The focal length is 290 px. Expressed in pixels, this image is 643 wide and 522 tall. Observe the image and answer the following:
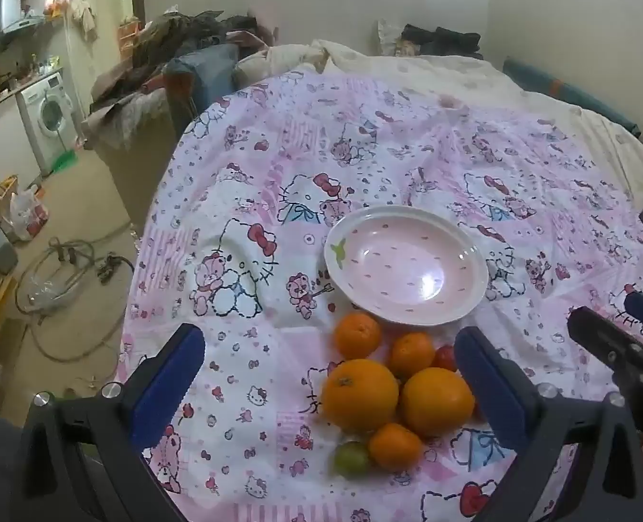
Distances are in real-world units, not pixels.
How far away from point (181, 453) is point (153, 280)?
0.23 m

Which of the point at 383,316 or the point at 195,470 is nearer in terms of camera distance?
the point at 195,470

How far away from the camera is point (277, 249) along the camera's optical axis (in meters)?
0.35

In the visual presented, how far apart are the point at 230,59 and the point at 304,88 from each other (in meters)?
0.23

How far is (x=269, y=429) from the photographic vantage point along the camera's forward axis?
0.21m

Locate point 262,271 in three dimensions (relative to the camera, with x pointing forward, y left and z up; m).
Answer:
(0.320, 0.065, -0.012)

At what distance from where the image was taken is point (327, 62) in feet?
2.75

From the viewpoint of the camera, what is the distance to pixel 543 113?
2.497 ft

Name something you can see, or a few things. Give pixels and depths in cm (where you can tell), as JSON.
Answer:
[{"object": "washing machine", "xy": [49, 113]}, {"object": "pink strawberry-pattern plate", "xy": [405, 266], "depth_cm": 35.8}]

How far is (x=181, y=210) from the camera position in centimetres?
40.6

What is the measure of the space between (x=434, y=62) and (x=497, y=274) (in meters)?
1.28

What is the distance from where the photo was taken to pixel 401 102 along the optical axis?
740 mm

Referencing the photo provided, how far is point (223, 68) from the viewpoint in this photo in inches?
22.37

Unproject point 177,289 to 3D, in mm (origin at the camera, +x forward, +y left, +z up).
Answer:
(309, 165, -35)

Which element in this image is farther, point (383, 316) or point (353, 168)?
point (353, 168)

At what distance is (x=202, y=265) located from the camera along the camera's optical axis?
0.32 metres

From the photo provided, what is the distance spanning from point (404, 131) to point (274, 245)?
407mm

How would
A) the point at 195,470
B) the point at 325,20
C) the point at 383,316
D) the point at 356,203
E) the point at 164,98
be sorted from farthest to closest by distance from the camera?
the point at 325,20 → the point at 164,98 → the point at 356,203 → the point at 383,316 → the point at 195,470
